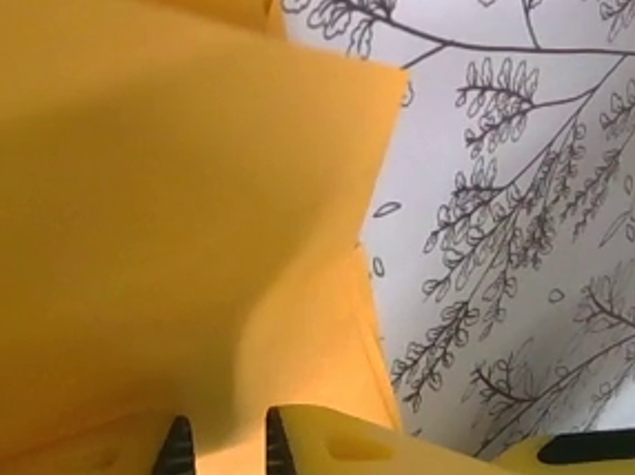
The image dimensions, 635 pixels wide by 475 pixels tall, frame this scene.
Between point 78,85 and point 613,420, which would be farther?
point 613,420

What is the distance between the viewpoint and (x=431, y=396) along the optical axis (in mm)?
136

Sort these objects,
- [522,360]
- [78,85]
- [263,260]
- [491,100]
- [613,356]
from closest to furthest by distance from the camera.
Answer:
[78,85]
[263,260]
[491,100]
[522,360]
[613,356]

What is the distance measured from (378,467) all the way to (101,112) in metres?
0.038

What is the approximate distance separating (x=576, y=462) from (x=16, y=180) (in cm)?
10.6

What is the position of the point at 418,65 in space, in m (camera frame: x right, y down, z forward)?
(0.012, -0.020, 0.101)

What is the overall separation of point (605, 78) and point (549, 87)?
1.6 cm

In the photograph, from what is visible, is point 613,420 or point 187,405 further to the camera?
point 613,420

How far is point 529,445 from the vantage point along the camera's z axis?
151mm

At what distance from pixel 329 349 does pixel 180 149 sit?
42 mm

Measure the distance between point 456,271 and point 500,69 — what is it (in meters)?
0.029

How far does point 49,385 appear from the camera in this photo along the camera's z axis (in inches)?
3.07

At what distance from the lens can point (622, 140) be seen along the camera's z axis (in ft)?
0.492

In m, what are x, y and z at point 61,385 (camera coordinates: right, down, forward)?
(-0.024, 0.014, 0.079)

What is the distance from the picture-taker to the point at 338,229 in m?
0.101

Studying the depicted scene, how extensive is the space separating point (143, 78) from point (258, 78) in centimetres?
1.4

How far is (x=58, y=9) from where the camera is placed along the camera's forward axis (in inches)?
2.46

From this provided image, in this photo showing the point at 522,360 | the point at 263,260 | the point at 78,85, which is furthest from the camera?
the point at 522,360

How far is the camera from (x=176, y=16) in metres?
0.071

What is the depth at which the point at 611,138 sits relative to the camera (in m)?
0.147

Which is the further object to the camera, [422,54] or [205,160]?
[422,54]

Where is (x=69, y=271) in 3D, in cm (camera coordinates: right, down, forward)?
(-2.1, 0.3, 7.4)

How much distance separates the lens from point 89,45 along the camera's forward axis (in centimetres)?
6.6
